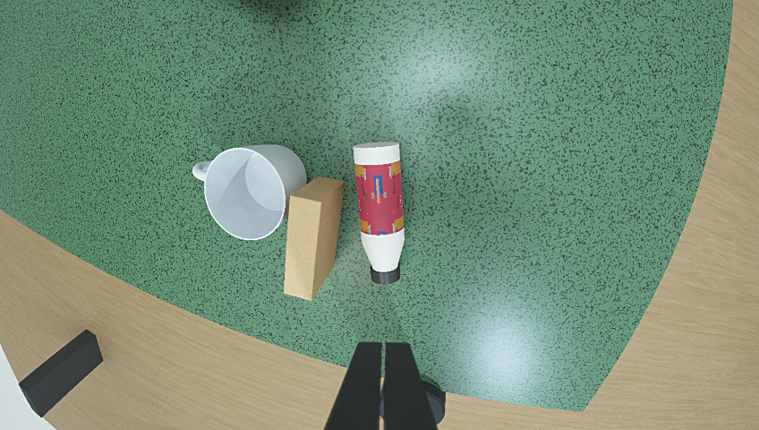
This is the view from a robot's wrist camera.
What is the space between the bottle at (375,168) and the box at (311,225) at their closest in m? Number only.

0.017

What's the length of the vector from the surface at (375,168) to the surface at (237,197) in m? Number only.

0.157

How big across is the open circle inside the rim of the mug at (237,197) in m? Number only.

0.084

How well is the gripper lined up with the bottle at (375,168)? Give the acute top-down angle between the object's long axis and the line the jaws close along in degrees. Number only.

85

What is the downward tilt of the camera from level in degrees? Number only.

69

